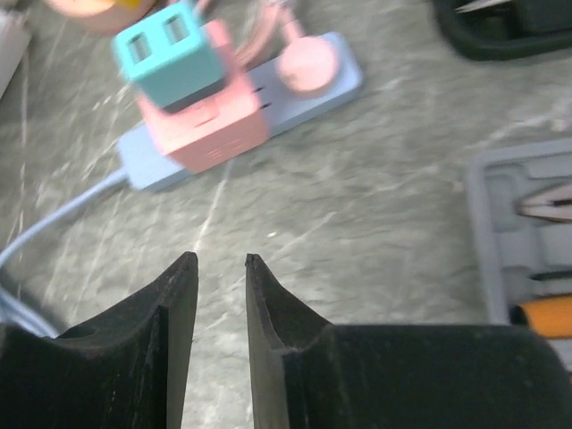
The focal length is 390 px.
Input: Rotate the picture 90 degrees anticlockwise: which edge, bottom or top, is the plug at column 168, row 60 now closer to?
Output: Bottom
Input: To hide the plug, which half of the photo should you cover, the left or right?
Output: Left
